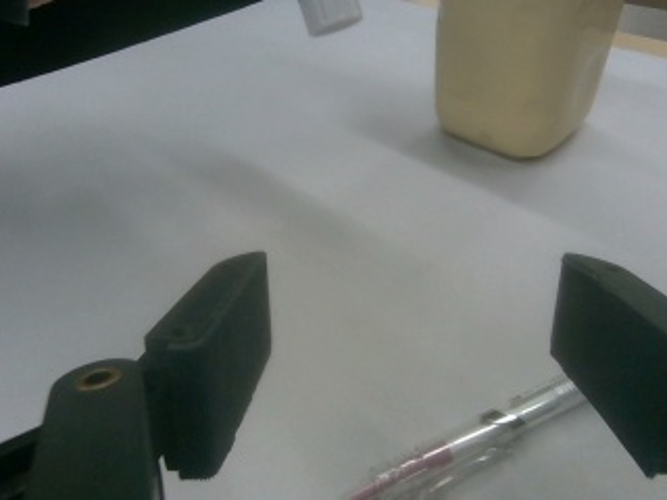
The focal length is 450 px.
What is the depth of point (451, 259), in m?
0.225
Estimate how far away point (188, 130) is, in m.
0.333
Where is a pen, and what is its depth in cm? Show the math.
Pixel: (470, 448)
Opposite edges: (457, 431), (478, 470)
Size in pixels = sqrt((478 - 457)^2 + (470 - 431)^2) = 44 px
Physical size ≈ 1.5 cm
Depth = focal length * physical size / size in pixels = 450 * 1.5 / 44 = 15.3 cm
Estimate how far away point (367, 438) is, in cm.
16.4
